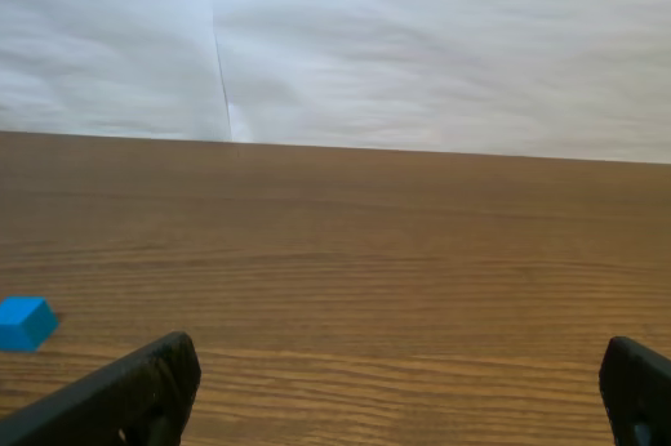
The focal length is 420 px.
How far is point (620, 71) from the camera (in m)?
0.579
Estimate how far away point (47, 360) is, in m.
0.294
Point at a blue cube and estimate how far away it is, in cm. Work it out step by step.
Position in the image: (18, 322)
Endpoints: (22, 297), (22, 351)
Apparent size = 351 - 297 = 54 px
Physical size: about 3.8 cm
Distance from the camera = focal length * physical size / apparent size = 420 * 3.8 / 54 = 29.6 cm
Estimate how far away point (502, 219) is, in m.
0.492
